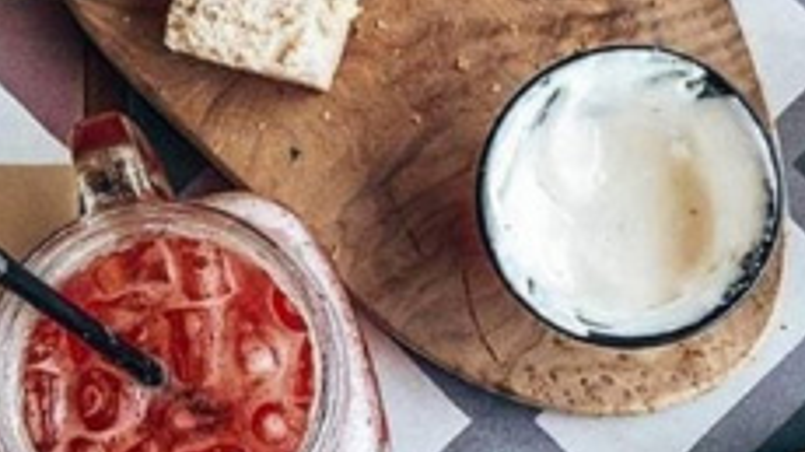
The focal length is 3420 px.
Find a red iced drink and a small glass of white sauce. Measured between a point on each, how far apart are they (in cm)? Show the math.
Red iced drink: at (215, 408), depth ≈ 83.3 cm
Small glass of white sauce: at (628, 197), depth ≈ 89.5 cm
Offset in the image plane ≈ 11.6 cm
Depth offset = 89.5 - 83.3 = 6.2 cm
Distance = √(offset in the image plane² + depth offset²) = √(11.6² + 6.2²) = 13.2 cm
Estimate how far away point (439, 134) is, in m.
0.904
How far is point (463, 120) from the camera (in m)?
0.904
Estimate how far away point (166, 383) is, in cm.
83.1
